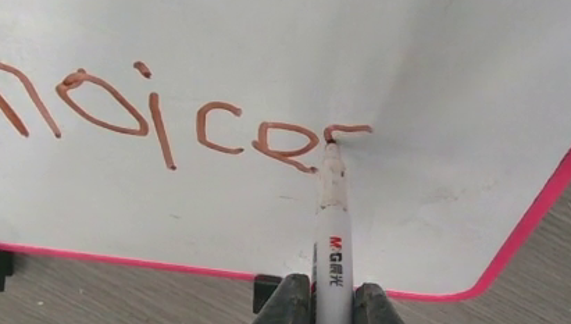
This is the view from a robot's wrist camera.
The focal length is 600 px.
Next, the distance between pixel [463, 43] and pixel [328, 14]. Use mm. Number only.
34
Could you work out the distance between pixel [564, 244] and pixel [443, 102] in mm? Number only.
184
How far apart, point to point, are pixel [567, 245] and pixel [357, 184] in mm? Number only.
163
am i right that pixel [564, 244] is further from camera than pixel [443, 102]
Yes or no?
Yes
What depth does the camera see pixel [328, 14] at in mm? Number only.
150
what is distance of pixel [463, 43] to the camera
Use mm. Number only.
147
